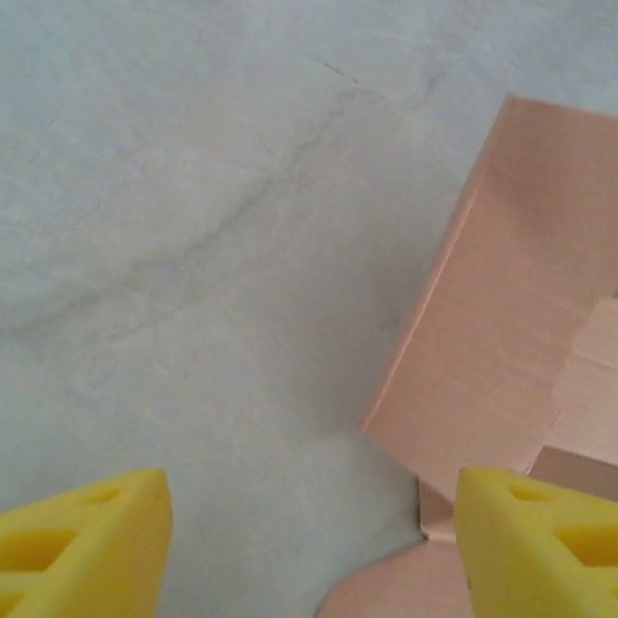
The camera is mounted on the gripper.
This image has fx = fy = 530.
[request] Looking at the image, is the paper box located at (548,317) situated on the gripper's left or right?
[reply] Right
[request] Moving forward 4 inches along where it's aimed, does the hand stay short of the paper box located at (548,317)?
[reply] No
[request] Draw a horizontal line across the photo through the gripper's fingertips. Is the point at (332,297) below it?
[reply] No
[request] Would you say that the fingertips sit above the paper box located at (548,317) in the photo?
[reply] No
